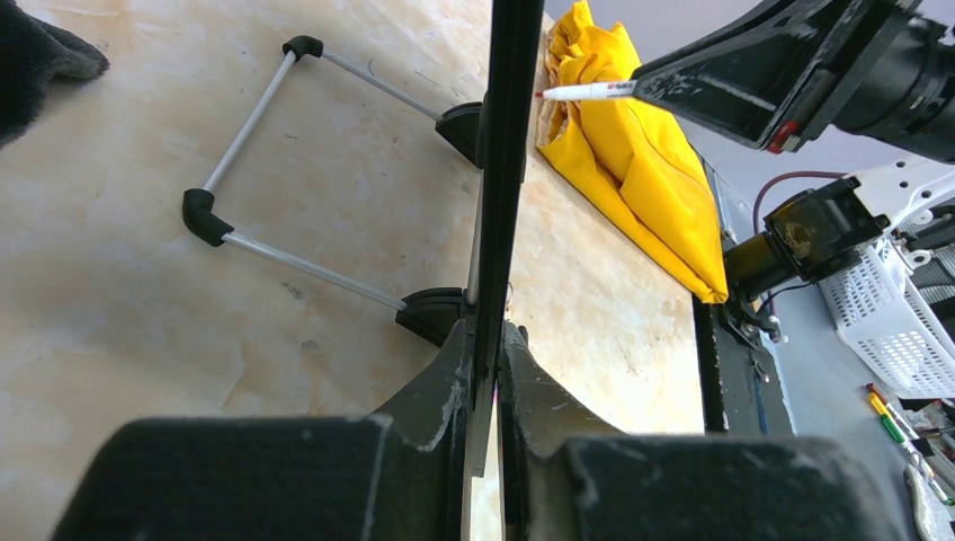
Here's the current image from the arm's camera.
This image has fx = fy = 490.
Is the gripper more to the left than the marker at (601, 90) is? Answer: Yes
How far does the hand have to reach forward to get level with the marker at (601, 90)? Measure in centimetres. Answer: Around 19 centimeters
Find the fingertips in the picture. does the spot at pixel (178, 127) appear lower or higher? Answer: Higher
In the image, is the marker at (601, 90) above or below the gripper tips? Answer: Above
